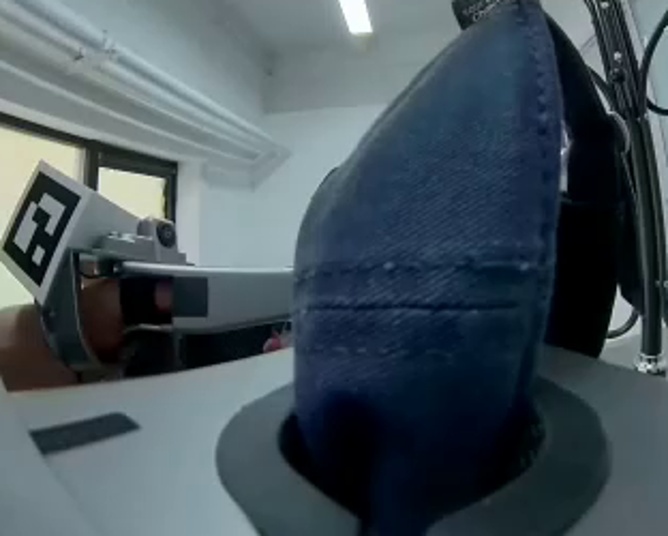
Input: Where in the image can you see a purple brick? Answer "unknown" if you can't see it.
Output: unknown
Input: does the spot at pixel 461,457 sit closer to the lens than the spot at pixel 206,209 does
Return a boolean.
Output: True
